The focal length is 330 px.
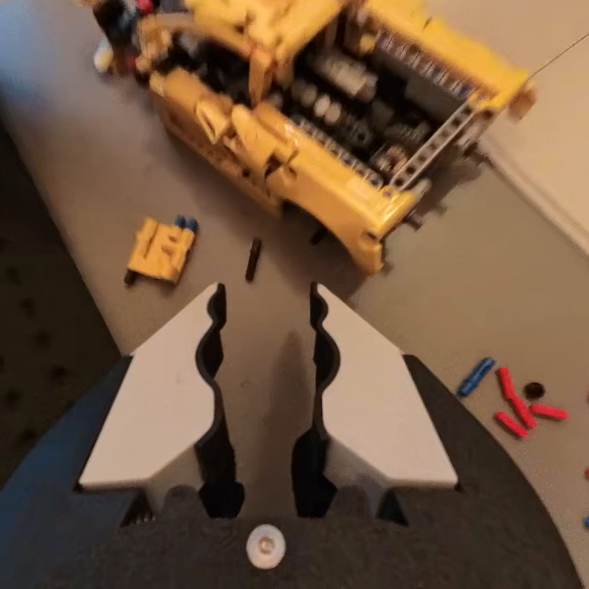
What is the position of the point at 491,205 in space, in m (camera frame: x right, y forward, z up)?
(0.111, 0.201, 0.049)

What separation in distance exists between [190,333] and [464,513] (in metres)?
0.080

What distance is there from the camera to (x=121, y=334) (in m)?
0.181

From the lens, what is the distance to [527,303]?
18.6 centimetres

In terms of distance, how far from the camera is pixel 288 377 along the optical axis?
175mm

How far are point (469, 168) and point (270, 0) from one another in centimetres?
13.6

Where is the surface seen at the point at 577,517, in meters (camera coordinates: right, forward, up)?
(0.134, 0.158, -0.108)

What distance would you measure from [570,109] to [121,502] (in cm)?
28.9

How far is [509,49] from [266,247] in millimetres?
183

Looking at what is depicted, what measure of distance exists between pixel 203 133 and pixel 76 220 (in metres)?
0.096

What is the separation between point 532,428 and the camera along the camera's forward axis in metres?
0.168

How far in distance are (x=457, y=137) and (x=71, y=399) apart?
0.228 meters

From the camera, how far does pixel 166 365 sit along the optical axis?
3.36 inches

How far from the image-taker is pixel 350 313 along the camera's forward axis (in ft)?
0.372

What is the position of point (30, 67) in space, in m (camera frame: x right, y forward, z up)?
(-0.187, 0.230, 0.157)

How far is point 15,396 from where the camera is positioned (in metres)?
0.148

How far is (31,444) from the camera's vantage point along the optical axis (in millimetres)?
142

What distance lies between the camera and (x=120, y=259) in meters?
0.193
